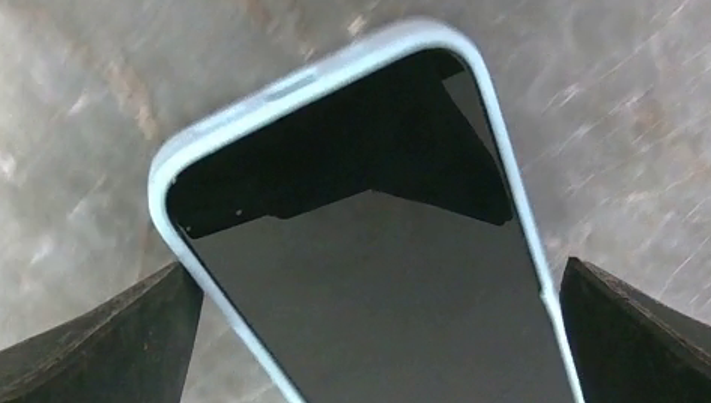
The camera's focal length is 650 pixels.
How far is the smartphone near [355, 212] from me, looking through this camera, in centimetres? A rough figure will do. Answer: approximately 15 centimetres
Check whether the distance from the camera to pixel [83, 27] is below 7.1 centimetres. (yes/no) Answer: no
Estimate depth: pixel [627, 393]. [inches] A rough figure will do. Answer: approximately 4 inches
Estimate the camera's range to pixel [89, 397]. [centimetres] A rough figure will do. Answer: approximately 10 centimetres
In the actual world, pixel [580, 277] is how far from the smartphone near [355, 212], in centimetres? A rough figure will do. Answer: approximately 5 centimetres
